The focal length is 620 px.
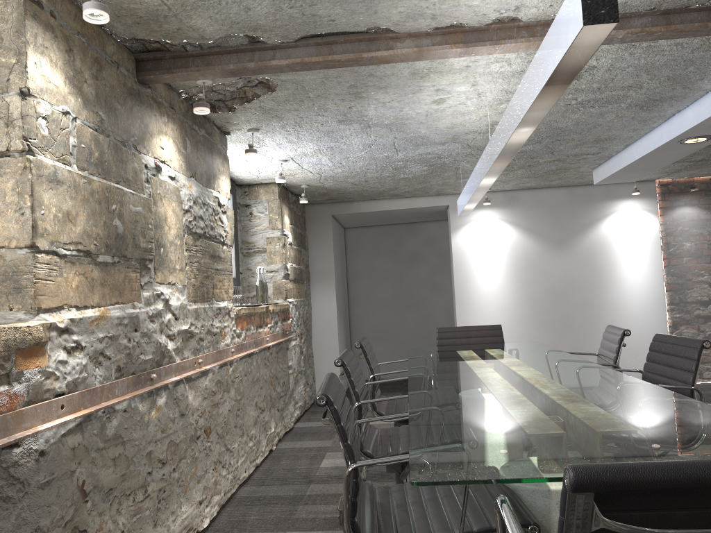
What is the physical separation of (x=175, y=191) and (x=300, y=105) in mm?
874

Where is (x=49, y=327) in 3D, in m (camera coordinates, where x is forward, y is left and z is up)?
(1.78, 0.88, -0.18)

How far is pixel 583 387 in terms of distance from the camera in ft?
7.53

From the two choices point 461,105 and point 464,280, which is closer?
point 461,105

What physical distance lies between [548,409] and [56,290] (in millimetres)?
1562

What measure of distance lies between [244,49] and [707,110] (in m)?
2.69

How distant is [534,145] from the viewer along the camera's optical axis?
15.1 ft

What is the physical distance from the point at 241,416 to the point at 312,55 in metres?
2.21

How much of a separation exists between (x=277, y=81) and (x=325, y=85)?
0.82 feet

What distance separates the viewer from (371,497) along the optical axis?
2014 millimetres

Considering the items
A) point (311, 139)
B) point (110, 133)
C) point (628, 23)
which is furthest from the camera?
point (311, 139)

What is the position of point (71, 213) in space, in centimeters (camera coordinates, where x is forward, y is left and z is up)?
(197, 91, 17)

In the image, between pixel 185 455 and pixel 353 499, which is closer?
pixel 353 499

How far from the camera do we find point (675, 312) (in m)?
6.24

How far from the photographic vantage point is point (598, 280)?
257 inches

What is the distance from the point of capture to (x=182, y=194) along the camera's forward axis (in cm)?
300

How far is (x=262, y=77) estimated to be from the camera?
2.90 m

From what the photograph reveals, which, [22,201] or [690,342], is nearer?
[22,201]

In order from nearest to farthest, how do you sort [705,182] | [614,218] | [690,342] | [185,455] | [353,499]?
1. [353,499]
2. [690,342]
3. [185,455]
4. [705,182]
5. [614,218]

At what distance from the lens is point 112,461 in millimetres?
2144

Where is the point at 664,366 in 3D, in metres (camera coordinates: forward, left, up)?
(2.80, -1.41, -0.46)

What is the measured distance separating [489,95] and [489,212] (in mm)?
3393

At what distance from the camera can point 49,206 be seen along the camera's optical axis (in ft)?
6.08
